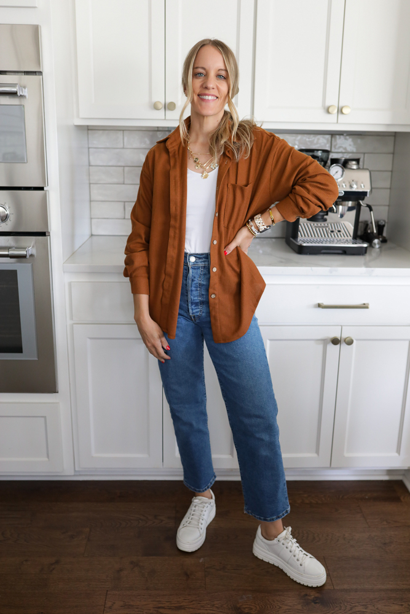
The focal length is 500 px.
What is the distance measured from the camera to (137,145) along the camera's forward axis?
2.29 m

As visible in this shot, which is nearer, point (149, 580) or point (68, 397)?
point (149, 580)

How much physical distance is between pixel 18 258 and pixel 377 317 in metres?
1.33

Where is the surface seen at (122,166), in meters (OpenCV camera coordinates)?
(-0.38, -0.65, 2.31)

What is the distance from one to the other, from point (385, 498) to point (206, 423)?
87cm

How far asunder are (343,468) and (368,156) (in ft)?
4.62

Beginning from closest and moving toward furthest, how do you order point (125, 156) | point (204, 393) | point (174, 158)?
1. point (174, 158)
2. point (204, 393)
3. point (125, 156)

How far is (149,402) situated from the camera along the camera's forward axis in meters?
1.95

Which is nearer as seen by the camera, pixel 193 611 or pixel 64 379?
pixel 193 611

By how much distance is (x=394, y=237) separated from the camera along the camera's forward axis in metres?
2.33

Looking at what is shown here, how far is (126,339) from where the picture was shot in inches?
74.4

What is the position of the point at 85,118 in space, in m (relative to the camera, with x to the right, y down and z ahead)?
(-0.47, -0.74, 1.97)

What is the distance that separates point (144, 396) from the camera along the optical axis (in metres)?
1.95

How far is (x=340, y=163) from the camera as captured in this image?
205 centimetres

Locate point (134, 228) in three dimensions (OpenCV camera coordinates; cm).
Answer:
(-22, -24, 154)

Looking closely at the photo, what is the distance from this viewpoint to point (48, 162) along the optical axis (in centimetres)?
172

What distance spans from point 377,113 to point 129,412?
5.06ft

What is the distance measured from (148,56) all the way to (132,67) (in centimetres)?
7

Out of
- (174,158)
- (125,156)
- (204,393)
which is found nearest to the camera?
(174,158)

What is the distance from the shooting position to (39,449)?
200cm

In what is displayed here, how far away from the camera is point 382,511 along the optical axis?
194 centimetres

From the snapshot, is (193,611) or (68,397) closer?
(193,611)

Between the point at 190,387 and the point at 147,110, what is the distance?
1098 millimetres
